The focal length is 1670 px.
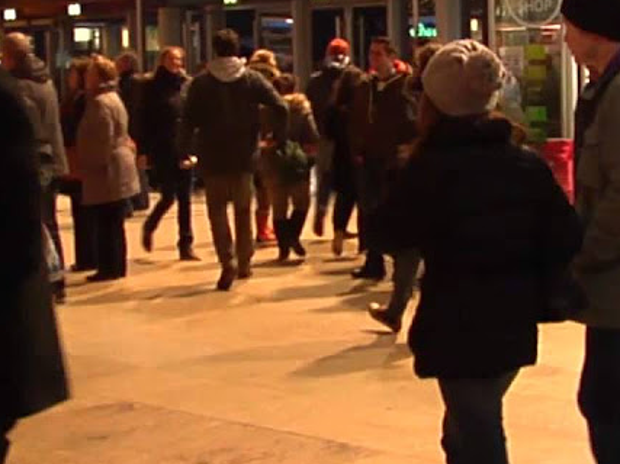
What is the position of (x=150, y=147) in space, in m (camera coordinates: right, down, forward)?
(-1.27, -0.68, 13.84)

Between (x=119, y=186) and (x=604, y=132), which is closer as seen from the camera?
(x=604, y=132)

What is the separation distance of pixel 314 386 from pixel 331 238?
6544 millimetres

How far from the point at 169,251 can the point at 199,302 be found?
3.36 m

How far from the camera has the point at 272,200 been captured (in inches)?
575

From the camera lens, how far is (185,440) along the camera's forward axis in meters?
7.58

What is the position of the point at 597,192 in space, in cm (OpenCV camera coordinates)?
(89, -13, 512)

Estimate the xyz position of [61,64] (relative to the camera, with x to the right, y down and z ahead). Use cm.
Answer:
(-412, -281, 2905)

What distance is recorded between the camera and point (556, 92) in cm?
1538

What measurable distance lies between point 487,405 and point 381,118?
295 inches

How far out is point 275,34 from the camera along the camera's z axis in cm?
2458

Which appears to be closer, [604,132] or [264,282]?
[604,132]

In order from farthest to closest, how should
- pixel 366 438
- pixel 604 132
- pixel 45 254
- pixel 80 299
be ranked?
1. pixel 80 299
2. pixel 366 438
3. pixel 604 132
4. pixel 45 254

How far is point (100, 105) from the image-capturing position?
506 inches

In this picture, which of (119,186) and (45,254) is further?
(119,186)

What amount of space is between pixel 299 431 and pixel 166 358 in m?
2.21

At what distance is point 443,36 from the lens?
835 inches

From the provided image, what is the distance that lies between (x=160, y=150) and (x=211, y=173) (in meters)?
1.60

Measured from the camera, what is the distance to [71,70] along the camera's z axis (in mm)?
13873

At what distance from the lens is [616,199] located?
5.04 m

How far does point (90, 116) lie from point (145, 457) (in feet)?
19.3

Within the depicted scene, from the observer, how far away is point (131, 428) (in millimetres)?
7885

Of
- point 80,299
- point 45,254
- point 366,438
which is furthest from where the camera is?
point 80,299
